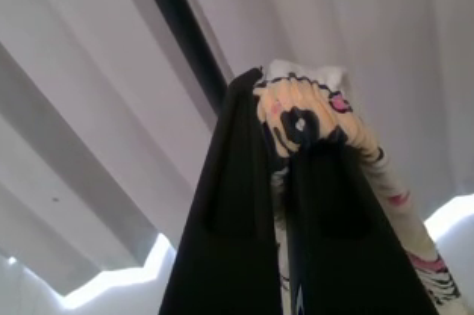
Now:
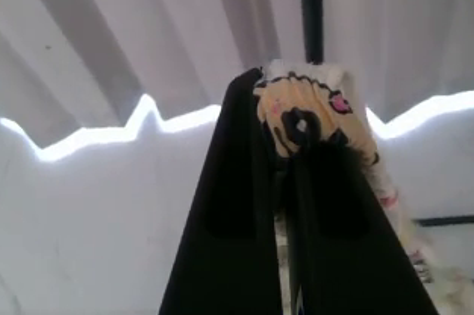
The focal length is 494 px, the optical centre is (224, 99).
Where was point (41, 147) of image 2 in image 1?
[63, 295]
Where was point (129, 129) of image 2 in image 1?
[149, 269]
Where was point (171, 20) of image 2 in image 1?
[168, 159]
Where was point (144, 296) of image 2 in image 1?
out of view
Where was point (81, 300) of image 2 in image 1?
out of view
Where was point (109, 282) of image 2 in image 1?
out of view
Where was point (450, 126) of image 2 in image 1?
out of view
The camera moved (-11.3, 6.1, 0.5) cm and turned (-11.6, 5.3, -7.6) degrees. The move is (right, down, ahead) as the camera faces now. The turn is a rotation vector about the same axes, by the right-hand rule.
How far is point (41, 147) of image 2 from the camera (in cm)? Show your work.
In image 1: (63, 295)
Lens distortion: small
With the camera's turn undone = (63, 295) rotated by (11.6, -5.3, 7.6) degrees = (3, 167)
Disparity in x = 3 - 41 = -38 px
Pixels from centre = 3 - 224 = -221 px
Depth = (focal length * move right - pixels from centre * move ahead) / disparity = (494 * (-11.3) - (-221) * 0.5) / (-38) = (-5582.2 - (-110.5)) / (-38) = -5471.7 / (-38) = 144.0 cm
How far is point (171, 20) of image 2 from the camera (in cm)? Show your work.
In image 1: (168, 159)
Lens distortion: small
With the camera's turn undone = (168, 159) rotated by (11.6, -5.3, 7.6) degrees = (120, 48)
Disparity in x = 120 - 171 = -51 px
Pixels from centre = 120 - 224 = -104 px
Depth = (focal length * move right - pixels from centre * move ahead) / disparity = (494 * (-11.3) - (-104) * 0.5) / (-51) = (-5582.2 - (-52)) / (-51) = -5530.2 / (-51) = 108.4 cm
